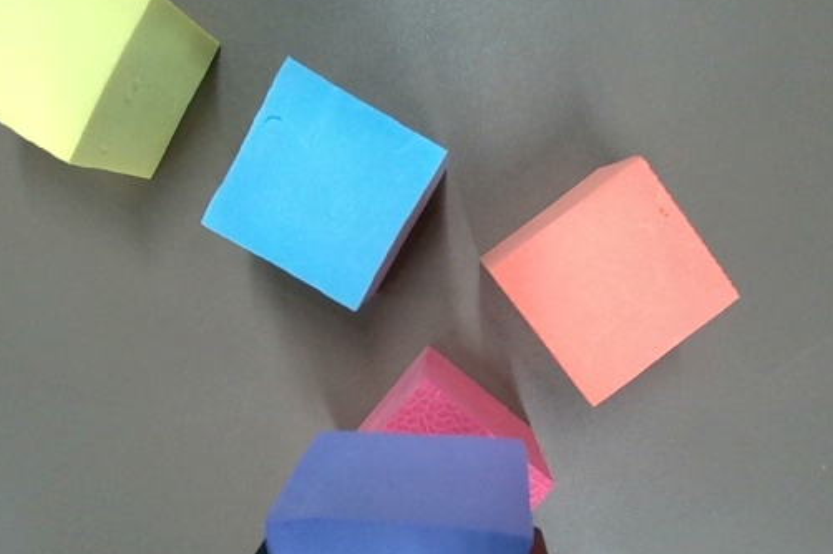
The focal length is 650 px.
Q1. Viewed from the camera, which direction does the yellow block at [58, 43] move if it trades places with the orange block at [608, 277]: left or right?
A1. right

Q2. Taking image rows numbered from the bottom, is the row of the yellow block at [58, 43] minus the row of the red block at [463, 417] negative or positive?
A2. positive

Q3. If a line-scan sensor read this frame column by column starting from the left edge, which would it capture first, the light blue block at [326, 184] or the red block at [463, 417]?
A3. the light blue block

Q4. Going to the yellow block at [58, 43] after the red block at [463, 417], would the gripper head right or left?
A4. left

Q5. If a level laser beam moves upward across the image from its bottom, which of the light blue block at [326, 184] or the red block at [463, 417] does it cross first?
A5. the red block

